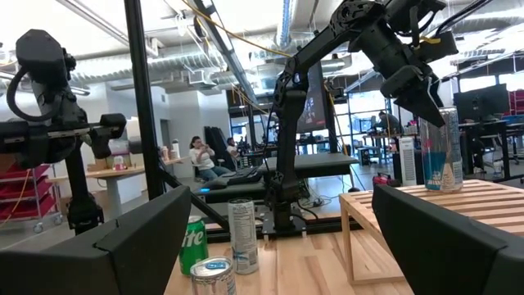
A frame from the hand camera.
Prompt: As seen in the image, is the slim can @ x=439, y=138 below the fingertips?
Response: no

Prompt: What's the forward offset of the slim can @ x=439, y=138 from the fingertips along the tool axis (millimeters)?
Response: 305 mm

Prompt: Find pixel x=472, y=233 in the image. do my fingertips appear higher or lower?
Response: higher

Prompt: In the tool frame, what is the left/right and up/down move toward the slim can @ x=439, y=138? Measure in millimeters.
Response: 273 mm to the right, 77 mm down

